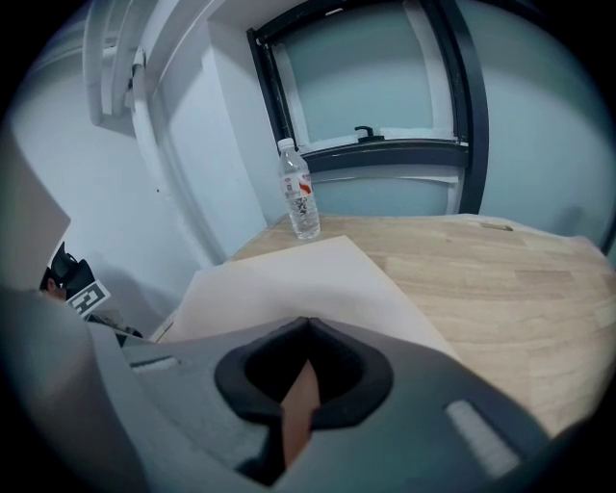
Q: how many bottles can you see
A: Just one.
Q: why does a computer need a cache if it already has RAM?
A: Cache is much faster than RAM, so keeping frequently used data there means the CPU spends less time waiting.
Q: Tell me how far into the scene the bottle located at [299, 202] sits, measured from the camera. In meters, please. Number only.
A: 0.302
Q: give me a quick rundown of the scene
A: A fisheye view over a light wood-look table with a flat white sheet and a clear bottle with a red and white label on it. Behind it are a dark-framed window with frosted-looking panes and a white wall with pipes. Grey and black gripper parts fill the bottom, and a black-and-white square marker shows at the left.
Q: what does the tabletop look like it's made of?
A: It looks like light-coloured wood, with visible grain and joined strips.
